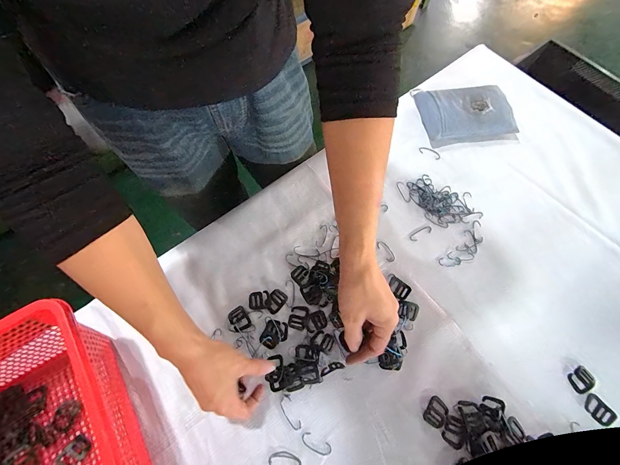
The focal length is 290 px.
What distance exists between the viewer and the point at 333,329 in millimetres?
401

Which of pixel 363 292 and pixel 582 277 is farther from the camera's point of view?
pixel 582 277

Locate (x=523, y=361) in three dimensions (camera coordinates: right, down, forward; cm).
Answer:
(29.1, 17.6, 38.9)

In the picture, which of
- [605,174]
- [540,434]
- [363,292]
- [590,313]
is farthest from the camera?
[605,174]

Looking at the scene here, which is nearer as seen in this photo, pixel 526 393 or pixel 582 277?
pixel 526 393

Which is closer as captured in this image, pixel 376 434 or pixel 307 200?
pixel 376 434

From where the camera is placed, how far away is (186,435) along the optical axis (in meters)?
0.36

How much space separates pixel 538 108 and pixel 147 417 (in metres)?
0.85

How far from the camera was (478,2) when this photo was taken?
195.4 centimetres

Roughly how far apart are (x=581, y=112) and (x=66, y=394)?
3.216ft

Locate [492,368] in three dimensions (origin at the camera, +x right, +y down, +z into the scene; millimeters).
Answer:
(244, 183, 384)

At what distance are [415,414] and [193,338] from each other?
29.3cm

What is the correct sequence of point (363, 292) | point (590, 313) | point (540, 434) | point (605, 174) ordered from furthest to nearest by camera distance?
point (605, 174) → point (590, 313) → point (540, 434) → point (363, 292)

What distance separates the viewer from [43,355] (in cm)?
38.4

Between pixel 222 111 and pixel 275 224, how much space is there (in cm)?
18.2

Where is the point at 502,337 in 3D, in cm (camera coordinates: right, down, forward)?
(27.1, 14.9, 40.3)

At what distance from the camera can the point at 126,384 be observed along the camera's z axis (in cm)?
37.5

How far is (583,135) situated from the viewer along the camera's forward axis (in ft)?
1.79

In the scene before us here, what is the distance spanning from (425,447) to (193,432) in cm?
28.8

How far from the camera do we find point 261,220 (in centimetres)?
47.0

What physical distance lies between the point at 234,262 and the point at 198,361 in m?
0.17

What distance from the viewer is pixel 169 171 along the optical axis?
0.44 m

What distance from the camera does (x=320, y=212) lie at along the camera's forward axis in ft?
1.56
